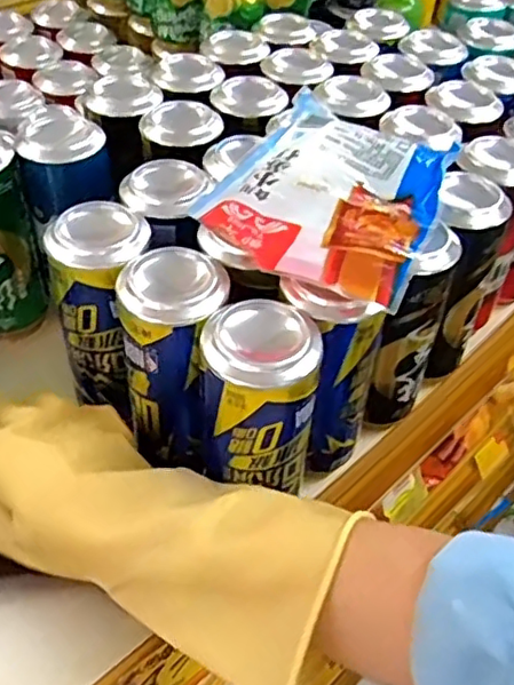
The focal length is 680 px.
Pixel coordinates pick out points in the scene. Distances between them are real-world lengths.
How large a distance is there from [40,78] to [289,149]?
362 mm

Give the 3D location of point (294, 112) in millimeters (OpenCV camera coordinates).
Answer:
(27, -168, 493)

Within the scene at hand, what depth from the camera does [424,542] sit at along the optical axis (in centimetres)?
31.2

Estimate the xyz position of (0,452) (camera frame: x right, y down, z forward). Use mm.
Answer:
(-146, 62, 388)

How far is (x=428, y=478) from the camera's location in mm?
808

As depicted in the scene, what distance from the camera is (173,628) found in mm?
338

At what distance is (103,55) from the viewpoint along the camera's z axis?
70.6 cm

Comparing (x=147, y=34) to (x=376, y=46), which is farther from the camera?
(x=147, y=34)

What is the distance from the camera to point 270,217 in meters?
0.394

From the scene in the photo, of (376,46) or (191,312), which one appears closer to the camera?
(191,312)

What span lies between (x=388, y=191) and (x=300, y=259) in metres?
0.096

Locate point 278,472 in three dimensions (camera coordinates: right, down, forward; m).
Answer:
(0.012, 0.075, 0.391)

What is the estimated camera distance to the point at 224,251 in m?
0.405

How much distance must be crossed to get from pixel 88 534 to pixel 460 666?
187mm

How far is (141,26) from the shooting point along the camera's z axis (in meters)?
0.766

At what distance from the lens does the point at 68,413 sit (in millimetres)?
425

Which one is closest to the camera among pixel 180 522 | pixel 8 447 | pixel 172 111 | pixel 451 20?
pixel 180 522

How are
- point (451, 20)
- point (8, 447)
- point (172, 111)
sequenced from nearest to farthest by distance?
point (8, 447) < point (172, 111) < point (451, 20)

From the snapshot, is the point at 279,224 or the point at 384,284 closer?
the point at 384,284

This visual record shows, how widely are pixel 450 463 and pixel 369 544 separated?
1.750 ft

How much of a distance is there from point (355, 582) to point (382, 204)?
0.221 metres

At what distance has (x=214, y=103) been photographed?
54.0 centimetres

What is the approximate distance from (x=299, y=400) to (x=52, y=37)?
578 mm
